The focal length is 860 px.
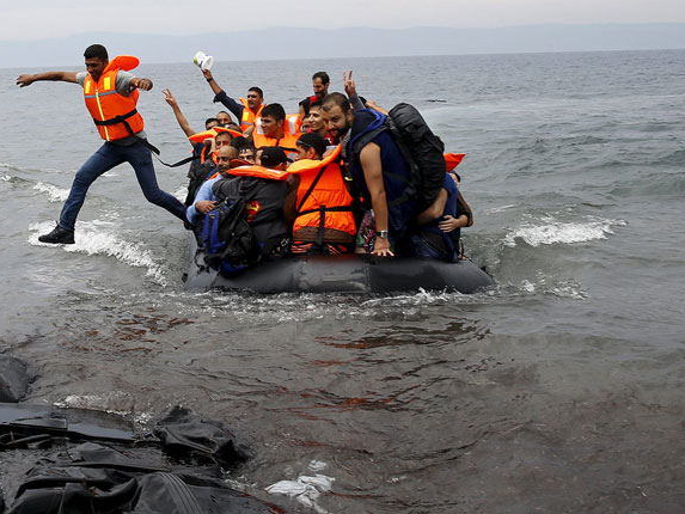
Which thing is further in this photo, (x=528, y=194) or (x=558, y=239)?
(x=528, y=194)

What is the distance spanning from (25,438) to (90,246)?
7.82 m

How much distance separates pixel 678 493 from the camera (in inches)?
179

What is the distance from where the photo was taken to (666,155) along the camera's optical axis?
19.4 meters

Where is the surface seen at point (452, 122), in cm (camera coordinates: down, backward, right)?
(-480, -3083, 394)

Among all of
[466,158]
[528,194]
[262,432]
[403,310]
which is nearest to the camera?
[262,432]

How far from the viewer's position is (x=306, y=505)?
4467mm

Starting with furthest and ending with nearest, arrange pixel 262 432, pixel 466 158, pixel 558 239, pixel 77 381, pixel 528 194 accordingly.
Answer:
pixel 466 158
pixel 528 194
pixel 558 239
pixel 77 381
pixel 262 432

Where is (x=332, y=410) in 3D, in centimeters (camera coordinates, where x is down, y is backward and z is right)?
(104, -579, -6)

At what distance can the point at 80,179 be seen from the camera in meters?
9.90

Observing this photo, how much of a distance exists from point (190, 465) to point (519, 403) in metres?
2.32

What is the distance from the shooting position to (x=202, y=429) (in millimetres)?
5044

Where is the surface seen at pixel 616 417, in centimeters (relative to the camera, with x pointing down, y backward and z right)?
(107, -557, 182)

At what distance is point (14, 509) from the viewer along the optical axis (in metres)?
3.85

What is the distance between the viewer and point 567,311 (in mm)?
8227

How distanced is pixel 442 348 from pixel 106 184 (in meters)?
14.1

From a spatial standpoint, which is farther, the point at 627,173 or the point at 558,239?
the point at 627,173

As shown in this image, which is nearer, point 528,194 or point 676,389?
point 676,389

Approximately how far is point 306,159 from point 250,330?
1812 mm

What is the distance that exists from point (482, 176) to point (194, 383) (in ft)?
43.2

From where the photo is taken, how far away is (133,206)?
53.8ft

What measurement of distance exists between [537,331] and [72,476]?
4.43 m

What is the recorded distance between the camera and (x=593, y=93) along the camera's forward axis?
45.9m
